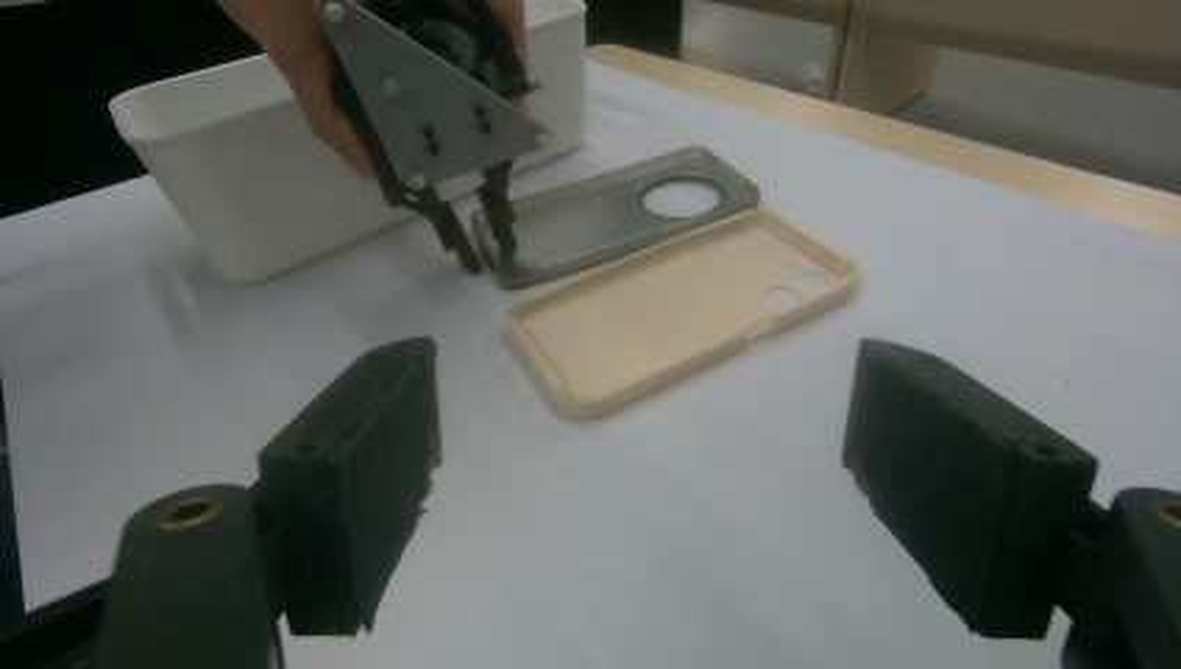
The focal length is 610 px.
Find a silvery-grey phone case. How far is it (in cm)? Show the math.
Location: (614, 216)
Endpoints: (479, 256), (743, 176)
Size in pixels = √((743 − 479)² + (256 − 176)²) = 276 px
Real size ≈ 17.8 cm
Distance = focal length × real size / size in pixels = 610 × 17.8 / 276 = 39.3 cm
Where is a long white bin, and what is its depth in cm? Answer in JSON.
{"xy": [235, 168], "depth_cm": 31.1}
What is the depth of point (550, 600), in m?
0.203
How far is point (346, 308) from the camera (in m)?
0.332
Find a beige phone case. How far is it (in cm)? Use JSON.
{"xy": [681, 299], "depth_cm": 31.1}
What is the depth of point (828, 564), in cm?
20.4
